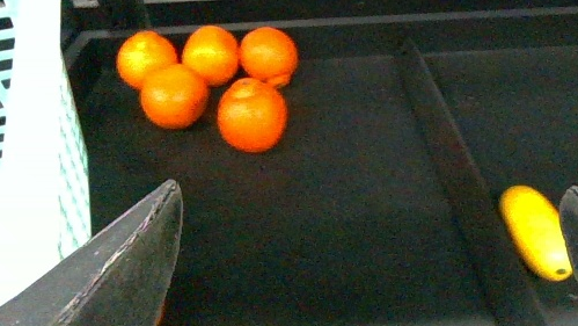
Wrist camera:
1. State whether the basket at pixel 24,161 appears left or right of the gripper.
For the basket at pixel 24,161, it's left.
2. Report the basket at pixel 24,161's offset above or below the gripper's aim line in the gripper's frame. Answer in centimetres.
Shift 4.0 cm down.
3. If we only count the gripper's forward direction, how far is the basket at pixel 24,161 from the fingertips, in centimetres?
Looks like 6.4 cm.
